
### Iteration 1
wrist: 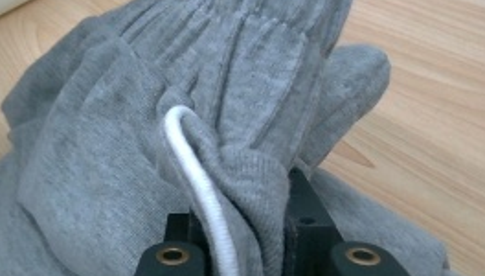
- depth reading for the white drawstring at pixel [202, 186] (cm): 7.6
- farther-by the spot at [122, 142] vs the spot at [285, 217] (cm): 3.1
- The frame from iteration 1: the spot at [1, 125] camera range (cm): 23.2

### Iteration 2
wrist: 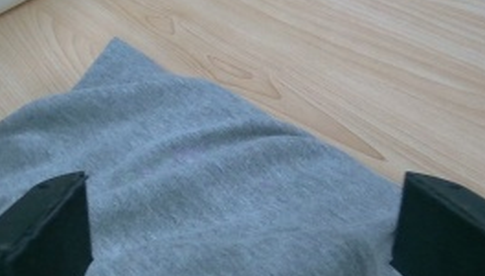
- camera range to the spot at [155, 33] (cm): 29.6
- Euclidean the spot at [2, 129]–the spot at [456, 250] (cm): 19.7

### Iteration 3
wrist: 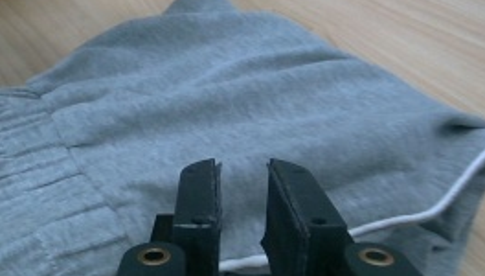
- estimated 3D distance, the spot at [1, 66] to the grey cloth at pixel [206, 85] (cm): 16.2
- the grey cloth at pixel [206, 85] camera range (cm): 20.2
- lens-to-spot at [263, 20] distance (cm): 24.4
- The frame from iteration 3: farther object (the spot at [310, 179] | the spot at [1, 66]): spot at [1, 66]

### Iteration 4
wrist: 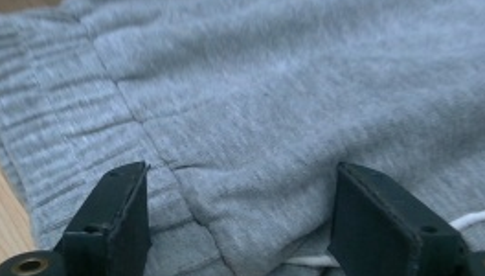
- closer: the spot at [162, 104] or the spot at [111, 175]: spot at [111, 175]
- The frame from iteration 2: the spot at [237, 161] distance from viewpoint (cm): 17.3

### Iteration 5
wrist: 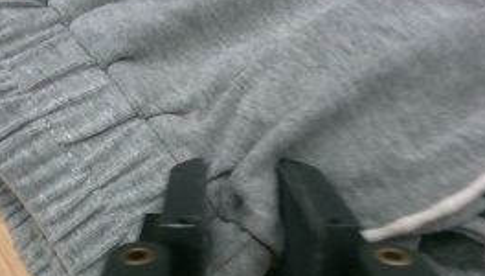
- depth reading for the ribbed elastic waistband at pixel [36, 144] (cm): 10.9
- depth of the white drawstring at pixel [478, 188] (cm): 9.6
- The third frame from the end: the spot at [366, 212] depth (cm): 12.6
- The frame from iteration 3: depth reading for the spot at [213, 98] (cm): 19.2
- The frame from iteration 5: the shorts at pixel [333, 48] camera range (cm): 12.4
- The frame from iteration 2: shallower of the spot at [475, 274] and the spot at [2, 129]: spot at [475, 274]
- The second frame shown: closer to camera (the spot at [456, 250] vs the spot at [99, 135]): spot at [456, 250]
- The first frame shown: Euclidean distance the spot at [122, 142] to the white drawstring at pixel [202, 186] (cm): 4.5
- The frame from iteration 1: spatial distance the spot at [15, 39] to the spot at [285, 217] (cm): 29.1
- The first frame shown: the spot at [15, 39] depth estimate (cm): 29.1
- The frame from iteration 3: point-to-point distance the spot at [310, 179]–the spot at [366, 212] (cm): 4.2
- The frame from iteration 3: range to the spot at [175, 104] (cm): 18.7
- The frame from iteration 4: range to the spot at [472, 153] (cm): 10.5
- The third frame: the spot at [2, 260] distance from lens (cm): 10.3
